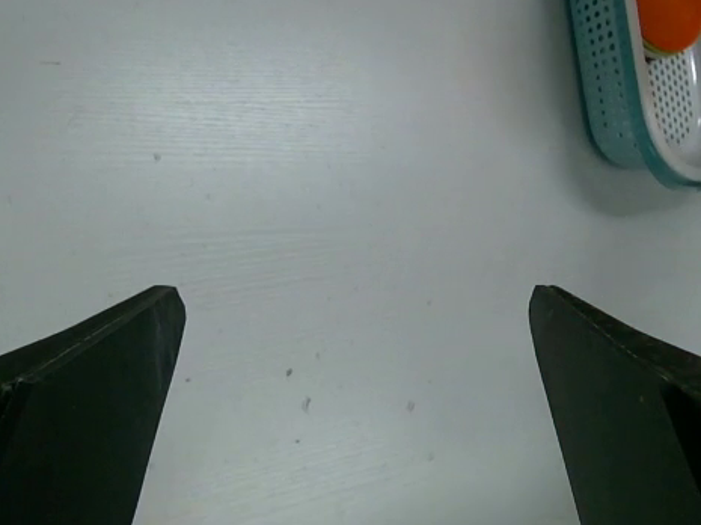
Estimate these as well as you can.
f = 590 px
In this image, the depth of the spot at [276, 334] is roughly 42.0 centimeters.
Between the spot at [695, 303] and the spot at [430, 147], the more distant from the lens is the spot at [695, 303].
From the viewpoint of this photo, the spot at [425, 61] is 48.2 centimeters away.
A straight line from the spot at [430, 147] to the spot at [425, 61] would be 7.2 centimeters long.
